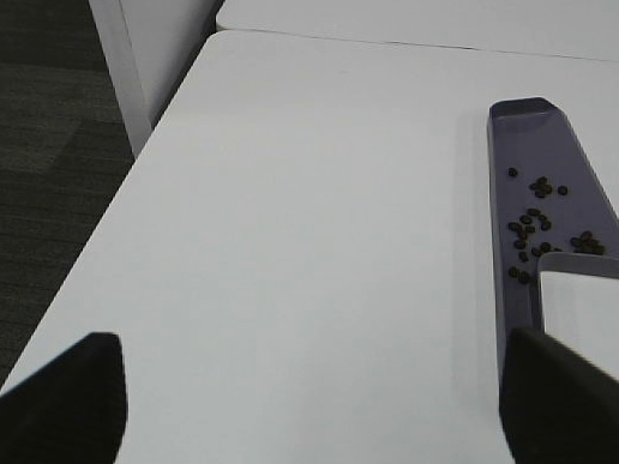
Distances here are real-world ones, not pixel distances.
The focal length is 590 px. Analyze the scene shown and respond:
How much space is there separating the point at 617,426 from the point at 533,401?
2.5cm

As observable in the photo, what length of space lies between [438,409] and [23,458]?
1.107 ft

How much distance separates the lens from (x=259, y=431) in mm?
378

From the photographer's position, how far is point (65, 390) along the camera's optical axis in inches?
3.69

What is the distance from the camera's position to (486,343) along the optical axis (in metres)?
0.42

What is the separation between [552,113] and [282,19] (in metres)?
0.34

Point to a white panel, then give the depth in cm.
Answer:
(146,25), 57.4 cm

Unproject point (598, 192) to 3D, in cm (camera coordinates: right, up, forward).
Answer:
(24.9, 3.4, 51.3)

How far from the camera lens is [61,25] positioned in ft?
6.21

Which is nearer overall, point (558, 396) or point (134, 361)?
point (558, 396)

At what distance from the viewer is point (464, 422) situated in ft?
1.24

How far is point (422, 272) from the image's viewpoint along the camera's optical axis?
46.2 centimetres

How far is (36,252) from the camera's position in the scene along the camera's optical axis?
1.29 m

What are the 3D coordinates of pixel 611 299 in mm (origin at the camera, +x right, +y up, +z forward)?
(223, -50, 442)

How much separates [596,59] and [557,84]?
75 mm

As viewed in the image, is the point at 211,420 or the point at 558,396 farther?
the point at 211,420

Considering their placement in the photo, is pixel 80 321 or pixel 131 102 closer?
pixel 80 321

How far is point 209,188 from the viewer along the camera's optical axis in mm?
527
